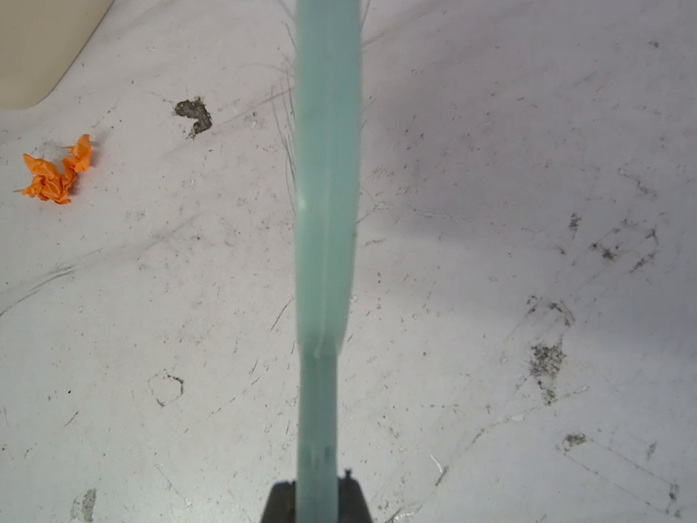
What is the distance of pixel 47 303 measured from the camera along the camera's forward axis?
10.61 inches

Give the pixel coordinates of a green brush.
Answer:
(325,167)

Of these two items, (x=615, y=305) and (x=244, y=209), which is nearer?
(x=615, y=305)

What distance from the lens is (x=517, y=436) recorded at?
21.2cm

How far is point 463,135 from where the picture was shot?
241 millimetres

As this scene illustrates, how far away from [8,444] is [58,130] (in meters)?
0.212

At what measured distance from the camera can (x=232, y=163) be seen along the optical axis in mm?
262

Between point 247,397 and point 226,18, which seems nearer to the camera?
point 247,397

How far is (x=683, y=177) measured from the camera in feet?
0.722

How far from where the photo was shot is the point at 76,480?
245 mm

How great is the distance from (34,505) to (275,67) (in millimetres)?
310

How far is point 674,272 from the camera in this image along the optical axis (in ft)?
0.702

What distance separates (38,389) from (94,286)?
0.247 feet

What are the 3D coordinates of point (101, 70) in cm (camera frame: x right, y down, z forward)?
(-18.5, -13.3, 29.3)

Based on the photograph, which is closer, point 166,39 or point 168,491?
point 168,491

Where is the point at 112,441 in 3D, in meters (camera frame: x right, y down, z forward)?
(-0.149, 0.106, 0.245)

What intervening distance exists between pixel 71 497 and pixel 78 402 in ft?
0.179

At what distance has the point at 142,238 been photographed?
26.5 centimetres
